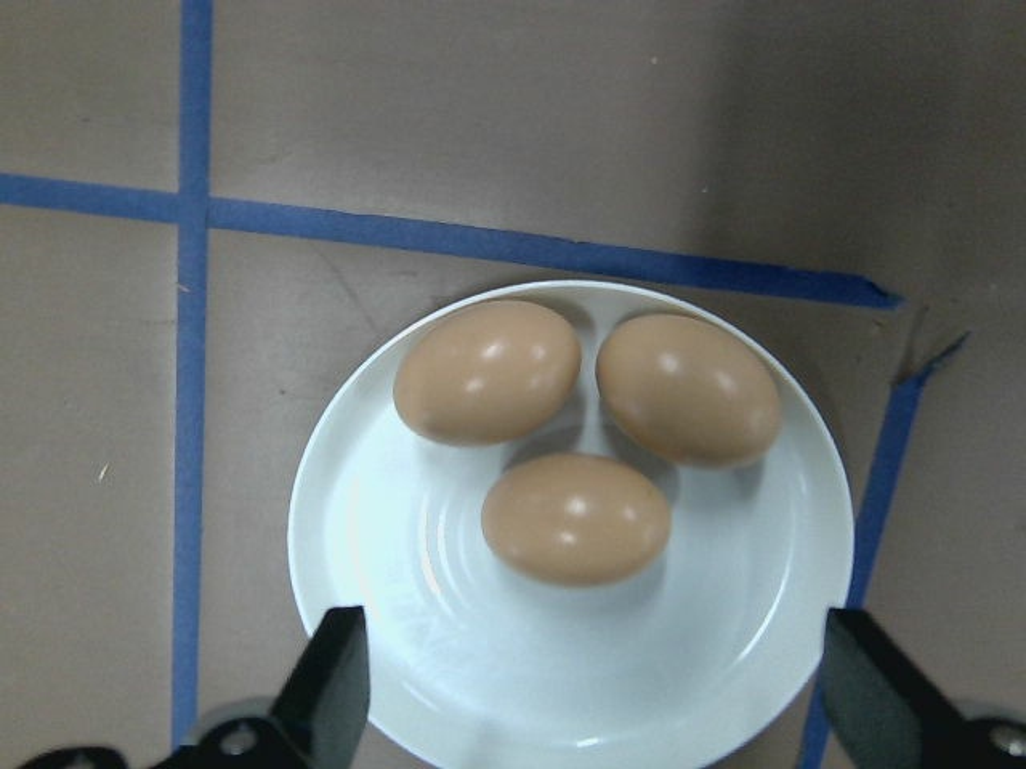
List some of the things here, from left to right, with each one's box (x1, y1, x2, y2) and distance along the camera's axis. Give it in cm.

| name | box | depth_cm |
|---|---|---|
| blue tape | [0, 173, 178, 223] | 23.8 |
| blue tape | [170, 0, 213, 747] | 24.4 |
| blue tape | [210, 199, 901, 308] | 23.5 |
| white plate | [289, 280, 853, 769] | 26.4 |
| brown egg | [393, 300, 582, 445] | 20.8 |
| brown egg | [481, 453, 670, 586] | 21.4 |
| brown egg | [596, 314, 782, 466] | 20.6 |
| blue tape | [798, 333, 968, 769] | 24.2 |

